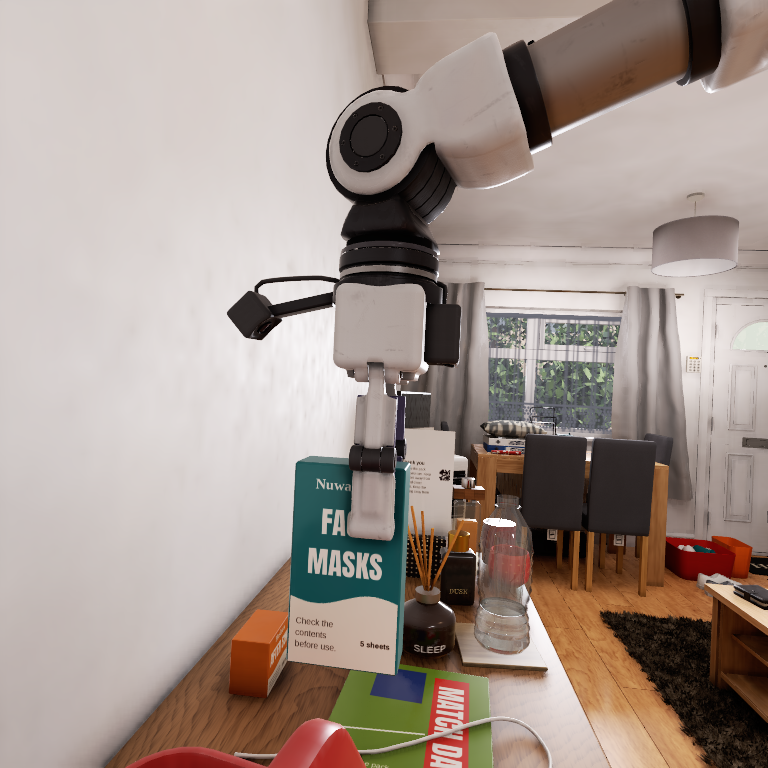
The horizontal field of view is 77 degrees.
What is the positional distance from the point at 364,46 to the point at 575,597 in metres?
2.930

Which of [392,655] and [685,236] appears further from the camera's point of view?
[685,236]

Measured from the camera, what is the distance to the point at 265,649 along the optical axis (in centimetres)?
48.1

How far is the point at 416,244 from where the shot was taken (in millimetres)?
283

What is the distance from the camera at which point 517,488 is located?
3.975m

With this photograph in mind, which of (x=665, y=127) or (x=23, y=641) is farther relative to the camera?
(x=665, y=127)

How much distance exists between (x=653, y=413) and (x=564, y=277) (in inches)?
51.19

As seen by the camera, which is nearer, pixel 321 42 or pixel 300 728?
pixel 300 728

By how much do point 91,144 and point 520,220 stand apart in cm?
345.1

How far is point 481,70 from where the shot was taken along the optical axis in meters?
0.258

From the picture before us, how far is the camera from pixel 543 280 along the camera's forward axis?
4067 mm

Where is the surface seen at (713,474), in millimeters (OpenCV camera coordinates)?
(2665, 732, 3916)

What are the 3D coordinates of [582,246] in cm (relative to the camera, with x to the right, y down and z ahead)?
(161.5, -111.8, 393.8)

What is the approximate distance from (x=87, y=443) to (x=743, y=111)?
2.703m

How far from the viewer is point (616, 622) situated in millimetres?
2555

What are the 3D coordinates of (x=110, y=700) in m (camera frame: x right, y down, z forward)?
(-0.223, 0.258, 0.395)

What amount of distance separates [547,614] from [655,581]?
986mm

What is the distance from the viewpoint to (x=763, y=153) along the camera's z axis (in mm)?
2372

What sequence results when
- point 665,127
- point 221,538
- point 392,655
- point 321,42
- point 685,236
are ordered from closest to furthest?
1. point 392,655
2. point 221,538
3. point 321,42
4. point 665,127
5. point 685,236

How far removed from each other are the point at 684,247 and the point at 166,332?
3042 mm

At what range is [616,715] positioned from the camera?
180.3cm

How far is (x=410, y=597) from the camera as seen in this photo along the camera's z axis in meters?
0.736

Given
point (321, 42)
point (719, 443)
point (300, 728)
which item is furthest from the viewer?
point (719, 443)
